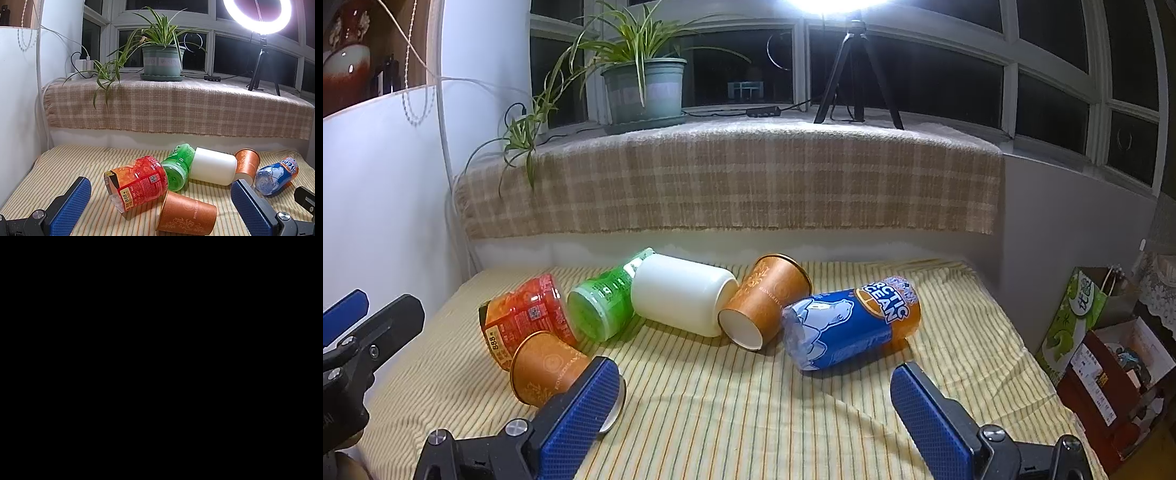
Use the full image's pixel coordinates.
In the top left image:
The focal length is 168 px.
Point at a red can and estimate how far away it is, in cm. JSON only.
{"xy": [138, 182], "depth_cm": 26.4}
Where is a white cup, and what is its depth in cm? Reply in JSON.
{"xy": [213, 166], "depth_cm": 33.7}
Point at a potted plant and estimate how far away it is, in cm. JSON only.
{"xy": [161, 59], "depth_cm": 48.9}
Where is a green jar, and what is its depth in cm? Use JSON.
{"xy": [178, 166], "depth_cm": 32.3}
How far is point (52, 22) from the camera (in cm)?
40.5
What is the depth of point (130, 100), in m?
0.440
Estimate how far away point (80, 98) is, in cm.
43.9
